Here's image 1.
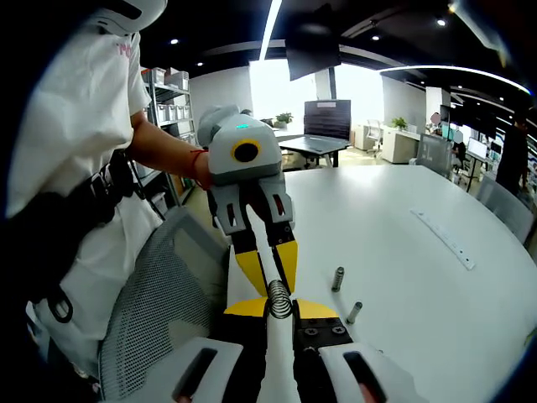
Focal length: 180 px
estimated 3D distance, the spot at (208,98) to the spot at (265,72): 4.8 feet.
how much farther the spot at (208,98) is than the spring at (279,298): 10.6 feet.
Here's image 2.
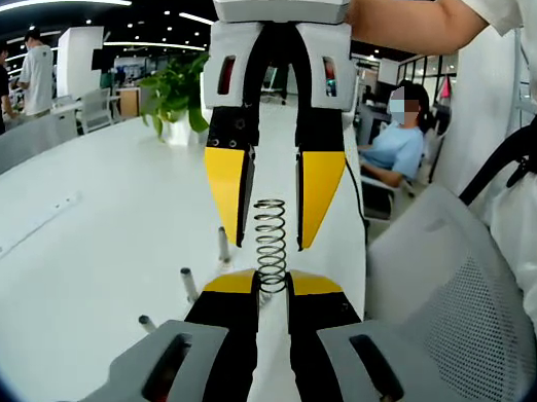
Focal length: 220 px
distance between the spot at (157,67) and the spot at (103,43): 6.1 feet.
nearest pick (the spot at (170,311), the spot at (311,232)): The spot at (311,232).
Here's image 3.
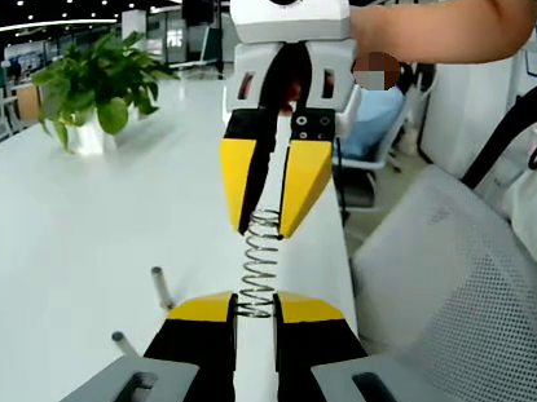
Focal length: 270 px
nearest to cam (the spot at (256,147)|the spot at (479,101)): The spot at (256,147).
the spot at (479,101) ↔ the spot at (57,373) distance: 8.9 feet.
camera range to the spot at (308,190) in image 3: 0.4 feet.
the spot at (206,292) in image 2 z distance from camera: 0.3 feet.
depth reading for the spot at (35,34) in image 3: 11.2 feet.
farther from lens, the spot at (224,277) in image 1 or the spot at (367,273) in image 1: The spot at (224,277) in image 1.
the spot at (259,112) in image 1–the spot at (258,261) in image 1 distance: 14.1 feet.
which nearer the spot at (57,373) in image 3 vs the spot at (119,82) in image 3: The spot at (57,373) in image 3.
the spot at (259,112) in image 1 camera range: 12.0 feet.
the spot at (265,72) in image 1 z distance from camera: 10.4 feet.
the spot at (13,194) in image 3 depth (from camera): 1.3 feet.
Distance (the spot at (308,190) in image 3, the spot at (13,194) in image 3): 2.1 feet.
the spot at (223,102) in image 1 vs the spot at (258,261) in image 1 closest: The spot at (258,261) in image 1.
